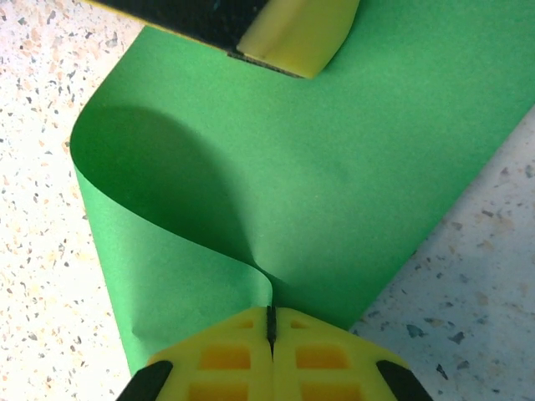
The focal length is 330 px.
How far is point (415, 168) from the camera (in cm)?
7.8
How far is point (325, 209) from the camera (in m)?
0.086
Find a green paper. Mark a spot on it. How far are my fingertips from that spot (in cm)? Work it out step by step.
Where the fingertips would meet: at (273, 325), depth ≈ 9.3 cm
Green paper: at (229, 173), depth ≈ 9.3 cm
Forward = object depth - fingertip depth = 9.3 - 9.3 = 0.0 cm
Right of the fingertips ≈ -1.3 cm
Down from the fingertips ≈ -4.3 cm
Total distance = √(forward² + right² + down²) = √(0.0² + (-1.3)² + (-4.3)²) = 4.5 cm
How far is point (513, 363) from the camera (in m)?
0.078
